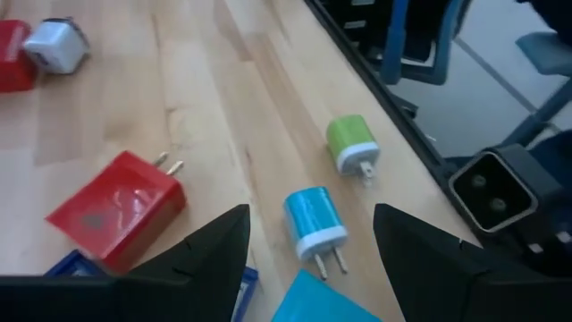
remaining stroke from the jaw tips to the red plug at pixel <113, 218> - 4 centimetres
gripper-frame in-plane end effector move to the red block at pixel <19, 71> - 21 centimetres to the left; 5 centimetres up
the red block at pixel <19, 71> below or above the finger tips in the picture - above
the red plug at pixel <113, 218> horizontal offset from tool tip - 10 centimetres to the left
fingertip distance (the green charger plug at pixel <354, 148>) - 10 centimetres
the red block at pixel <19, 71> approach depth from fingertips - 13 centimetres
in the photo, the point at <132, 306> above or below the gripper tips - below
